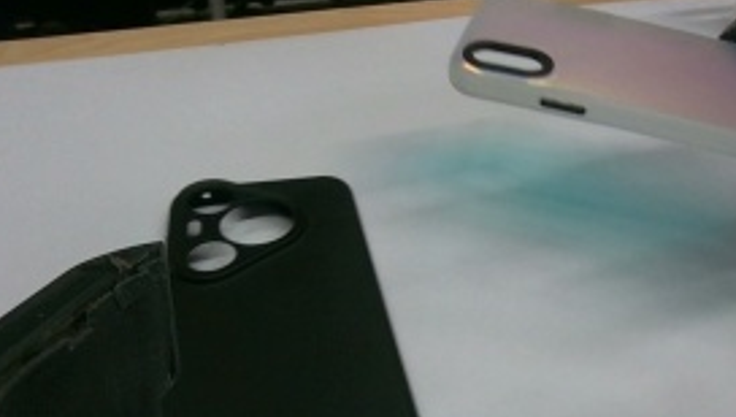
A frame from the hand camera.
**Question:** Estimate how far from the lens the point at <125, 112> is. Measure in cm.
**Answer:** 32.4 cm

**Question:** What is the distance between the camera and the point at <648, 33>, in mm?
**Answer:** 234 mm

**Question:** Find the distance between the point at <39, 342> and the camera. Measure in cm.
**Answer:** 6.5 cm

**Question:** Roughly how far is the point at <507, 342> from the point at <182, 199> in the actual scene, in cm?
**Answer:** 14.3 cm

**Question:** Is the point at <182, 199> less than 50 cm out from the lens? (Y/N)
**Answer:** Y

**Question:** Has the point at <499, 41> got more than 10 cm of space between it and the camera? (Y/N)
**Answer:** Y

